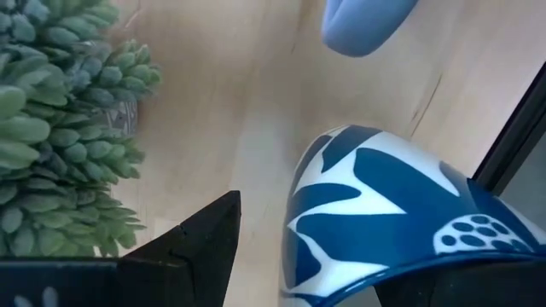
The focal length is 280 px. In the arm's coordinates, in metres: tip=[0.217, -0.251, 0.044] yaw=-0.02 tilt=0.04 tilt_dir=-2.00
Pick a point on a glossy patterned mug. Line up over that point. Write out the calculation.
Glossy patterned mug: pixel (385, 212)
Spot straight below the gripper: (294, 152)
Gap right in the picture: about 0.019 m
Gap up in the picture: about 0.019 m (as if seen from straight overhead; perspective puts the point's pixel below the landing spot)
Picture right, in the arm's axes = (cos(yaw), sin(yaw)) = (cos(-0.02), sin(-0.02)) = (1.000, -0.020)
Picture up, in the arm's axes = (-sin(yaw), cos(yaw)) = (0.020, 1.000)
Move = gap right * picture right + gap up * picture up = 0.019 * (1.000, -0.020) + 0.019 * (0.020, 1.000) = (0.019, 0.019) m
Goal = tip + move = (0.217, -0.251) + (0.019, 0.019) = (0.236, -0.232) m
Length of the move = sqrt(0.019^2 + 0.019^2) = 0.027 m
Lined up before moving (within 0.02 m)? 0.027 >= 0.02, so no
